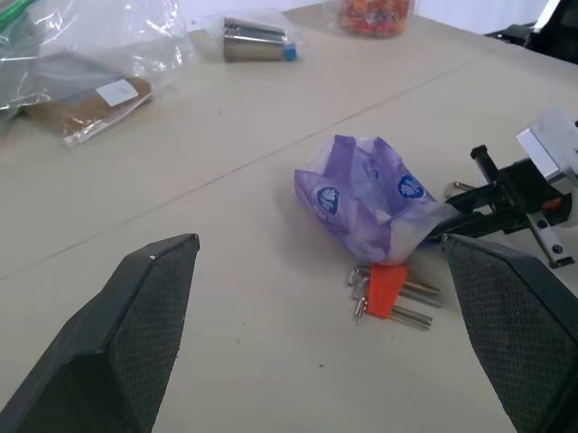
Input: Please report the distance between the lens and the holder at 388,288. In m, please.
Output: Estimated at 0.26 m.
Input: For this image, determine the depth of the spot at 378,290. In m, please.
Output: The depth is 0.26 m.
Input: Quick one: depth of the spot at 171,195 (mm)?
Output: That's 334 mm.
